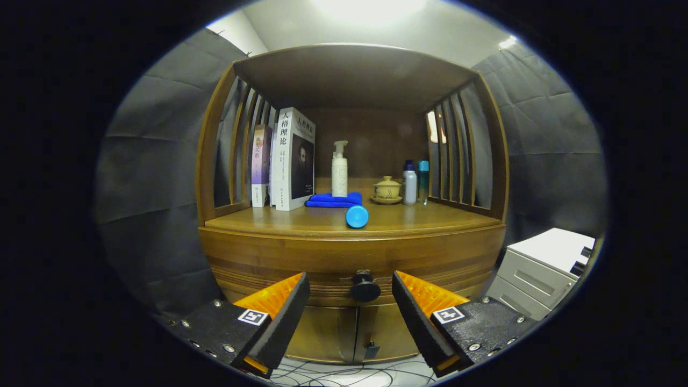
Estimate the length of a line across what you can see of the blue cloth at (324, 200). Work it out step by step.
True size ≈ 13.9 cm
Edges: (305, 202), (361, 199)
Apparent size = sqrt((361 - 305)^2 + (202 - 199)^2) = 56 px
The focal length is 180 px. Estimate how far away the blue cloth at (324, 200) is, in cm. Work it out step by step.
Distance = focal length * true size / apparent size = 180 * 13.9 / 56 = 44.7 cm
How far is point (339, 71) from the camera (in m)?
0.31
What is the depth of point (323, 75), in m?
0.33
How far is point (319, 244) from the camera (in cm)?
21.8
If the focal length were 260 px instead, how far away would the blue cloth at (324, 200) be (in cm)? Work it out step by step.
Distance = focal length * true size / apparent size = 260 * 13.9 / 56 = 64.5 cm
